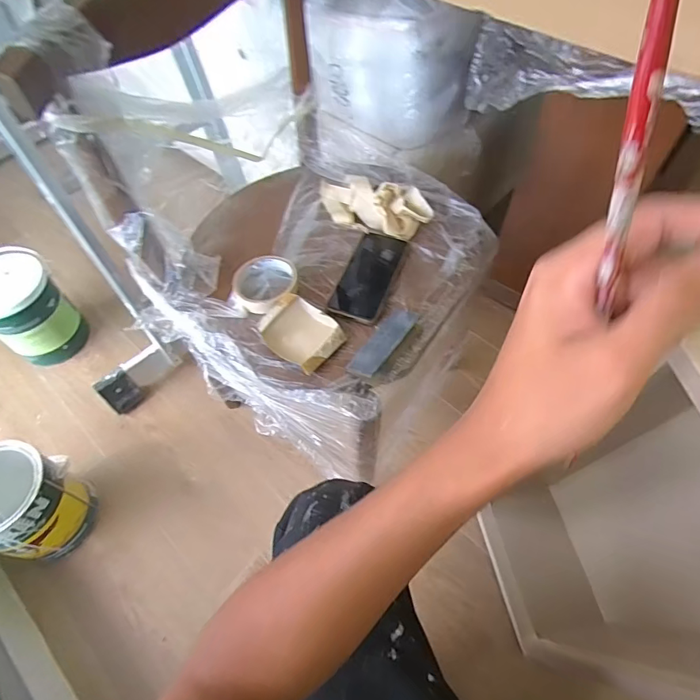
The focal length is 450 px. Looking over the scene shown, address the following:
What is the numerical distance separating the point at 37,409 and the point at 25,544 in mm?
418

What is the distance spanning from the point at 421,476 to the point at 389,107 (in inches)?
31.41

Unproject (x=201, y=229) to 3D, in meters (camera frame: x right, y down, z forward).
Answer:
(-0.246, -0.199, 0.741)

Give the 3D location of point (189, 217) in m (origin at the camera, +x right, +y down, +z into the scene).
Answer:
(-0.260, -0.214, 0.724)

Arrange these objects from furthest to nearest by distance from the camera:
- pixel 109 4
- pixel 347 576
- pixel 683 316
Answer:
pixel 109 4
pixel 347 576
pixel 683 316

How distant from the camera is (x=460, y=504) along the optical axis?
22.0 cm

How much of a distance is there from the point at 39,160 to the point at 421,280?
660mm

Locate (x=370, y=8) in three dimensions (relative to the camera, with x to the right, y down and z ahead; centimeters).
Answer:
(3.3, -55.3, 72.4)

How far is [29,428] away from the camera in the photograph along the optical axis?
104.1 cm

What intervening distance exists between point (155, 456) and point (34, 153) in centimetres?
60.9

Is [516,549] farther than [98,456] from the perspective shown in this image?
No

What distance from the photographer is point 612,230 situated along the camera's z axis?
17.0cm

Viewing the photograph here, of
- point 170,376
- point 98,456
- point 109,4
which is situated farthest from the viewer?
point 170,376

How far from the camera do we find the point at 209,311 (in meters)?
0.63

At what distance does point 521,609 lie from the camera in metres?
0.77

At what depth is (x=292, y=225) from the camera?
725mm

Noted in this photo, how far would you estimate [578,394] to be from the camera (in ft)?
0.59

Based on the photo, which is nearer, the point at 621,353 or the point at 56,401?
the point at 621,353

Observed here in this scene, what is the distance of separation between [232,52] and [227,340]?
73.9 centimetres

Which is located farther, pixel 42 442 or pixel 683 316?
pixel 42 442

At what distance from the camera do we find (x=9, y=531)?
722 mm

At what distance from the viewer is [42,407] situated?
42.68 inches

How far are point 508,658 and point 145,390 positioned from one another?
0.90m
